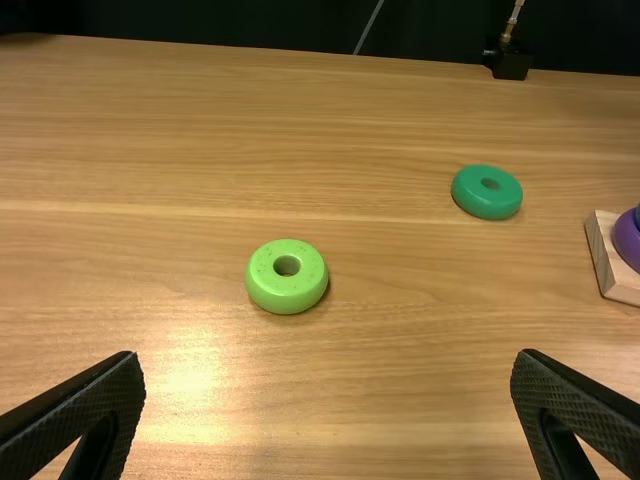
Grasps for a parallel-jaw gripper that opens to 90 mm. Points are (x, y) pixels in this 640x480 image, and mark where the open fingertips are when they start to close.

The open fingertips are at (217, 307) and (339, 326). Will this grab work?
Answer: No

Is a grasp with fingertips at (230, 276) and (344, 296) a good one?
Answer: Yes

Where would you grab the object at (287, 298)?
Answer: [[230, 282], [342, 283]]

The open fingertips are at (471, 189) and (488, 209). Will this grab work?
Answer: No

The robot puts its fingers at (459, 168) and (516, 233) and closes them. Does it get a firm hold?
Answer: Yes

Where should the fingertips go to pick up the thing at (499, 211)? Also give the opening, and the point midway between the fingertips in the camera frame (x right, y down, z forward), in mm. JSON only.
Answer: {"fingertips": [[440, 181], [529, 215]], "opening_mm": 79, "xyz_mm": [138, -35, 335]}

